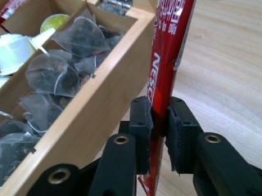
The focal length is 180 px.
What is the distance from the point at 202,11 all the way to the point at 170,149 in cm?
23.6

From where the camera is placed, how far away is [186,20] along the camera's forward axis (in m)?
0.064

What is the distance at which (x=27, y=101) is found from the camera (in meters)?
0.168

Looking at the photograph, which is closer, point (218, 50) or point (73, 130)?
point (73, 130)

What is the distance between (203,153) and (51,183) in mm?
51

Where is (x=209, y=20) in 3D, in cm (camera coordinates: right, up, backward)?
(10.7, 10.6, -23.7)

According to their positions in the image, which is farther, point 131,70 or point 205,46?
point 205,46

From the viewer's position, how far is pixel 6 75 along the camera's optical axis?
19.3 centimetres

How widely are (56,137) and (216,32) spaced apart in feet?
0.732

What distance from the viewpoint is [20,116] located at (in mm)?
182

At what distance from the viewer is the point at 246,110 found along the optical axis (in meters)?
0.178

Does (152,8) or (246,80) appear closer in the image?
(152,8)

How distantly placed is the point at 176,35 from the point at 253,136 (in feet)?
0.510

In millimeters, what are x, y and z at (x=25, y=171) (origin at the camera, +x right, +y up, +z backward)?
(-71, -50, -124)

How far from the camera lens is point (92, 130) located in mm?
165

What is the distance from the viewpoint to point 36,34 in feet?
0.764

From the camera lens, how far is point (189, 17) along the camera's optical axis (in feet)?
0.210
